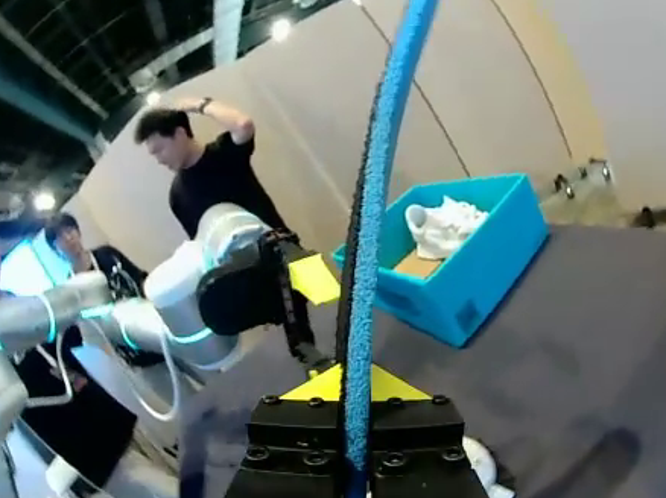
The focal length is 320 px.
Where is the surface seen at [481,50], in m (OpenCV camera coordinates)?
(0.939, -1.303, 1.632)

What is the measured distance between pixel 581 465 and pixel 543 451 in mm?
52

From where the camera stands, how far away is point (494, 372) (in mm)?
381

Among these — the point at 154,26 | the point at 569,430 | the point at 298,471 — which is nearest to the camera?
the point at 298,471

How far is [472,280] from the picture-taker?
0.452 meters

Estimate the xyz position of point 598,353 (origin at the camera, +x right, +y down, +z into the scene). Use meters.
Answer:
(0.330, 0.133, 0.284)

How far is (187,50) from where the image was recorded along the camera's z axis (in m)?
4.265

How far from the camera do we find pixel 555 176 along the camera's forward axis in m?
1.919

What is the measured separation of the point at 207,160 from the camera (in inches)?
46.47

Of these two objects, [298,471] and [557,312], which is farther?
[557,312]

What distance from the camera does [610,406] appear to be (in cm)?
22.0

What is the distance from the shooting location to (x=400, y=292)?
52.2 cm

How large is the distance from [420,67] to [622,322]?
6.295 feet

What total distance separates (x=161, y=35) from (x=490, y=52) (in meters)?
4.943

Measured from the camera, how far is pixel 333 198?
196.5 cm

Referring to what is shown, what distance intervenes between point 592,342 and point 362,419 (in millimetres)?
404

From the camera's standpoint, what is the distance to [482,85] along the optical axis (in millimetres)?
1730

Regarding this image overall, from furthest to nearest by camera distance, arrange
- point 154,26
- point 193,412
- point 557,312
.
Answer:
1. point 154,26
2. point 193,412
3. point 557,312

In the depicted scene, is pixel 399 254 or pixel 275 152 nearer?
pixel 399 254

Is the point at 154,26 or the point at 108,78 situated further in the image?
the point at 108,78

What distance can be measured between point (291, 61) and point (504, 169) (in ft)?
5.171

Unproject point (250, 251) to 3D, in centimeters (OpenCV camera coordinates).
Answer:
(-9.1, 0.2, 34.3)

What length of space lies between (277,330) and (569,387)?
0.807m
